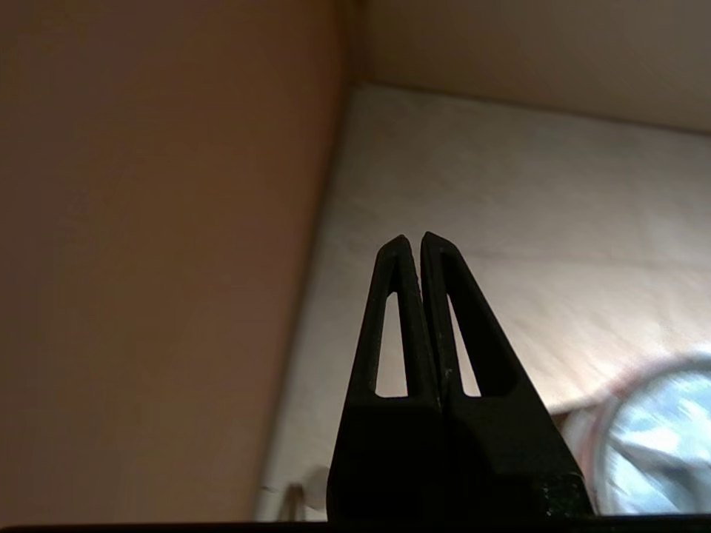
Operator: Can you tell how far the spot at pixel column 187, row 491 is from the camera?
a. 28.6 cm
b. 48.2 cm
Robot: b.
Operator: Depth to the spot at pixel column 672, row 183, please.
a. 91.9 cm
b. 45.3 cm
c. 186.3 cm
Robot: a.
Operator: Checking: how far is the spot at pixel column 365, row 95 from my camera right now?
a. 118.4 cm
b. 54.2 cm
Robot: a.
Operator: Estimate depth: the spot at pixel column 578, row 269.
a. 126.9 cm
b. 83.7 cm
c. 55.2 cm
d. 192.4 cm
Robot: b.
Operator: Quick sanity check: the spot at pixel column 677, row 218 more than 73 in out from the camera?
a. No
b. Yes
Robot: a.
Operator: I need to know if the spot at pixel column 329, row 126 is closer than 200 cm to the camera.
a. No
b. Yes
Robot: b.
